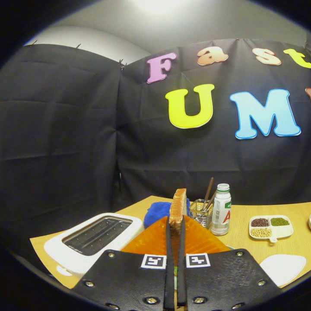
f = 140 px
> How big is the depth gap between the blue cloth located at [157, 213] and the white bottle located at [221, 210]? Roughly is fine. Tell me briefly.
I'd say 0.15 m.
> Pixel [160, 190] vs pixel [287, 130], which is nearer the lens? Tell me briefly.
Going with pixel [287, 130].
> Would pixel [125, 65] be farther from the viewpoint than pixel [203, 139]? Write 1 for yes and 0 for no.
1
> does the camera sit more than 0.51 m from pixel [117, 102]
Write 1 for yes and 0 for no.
1
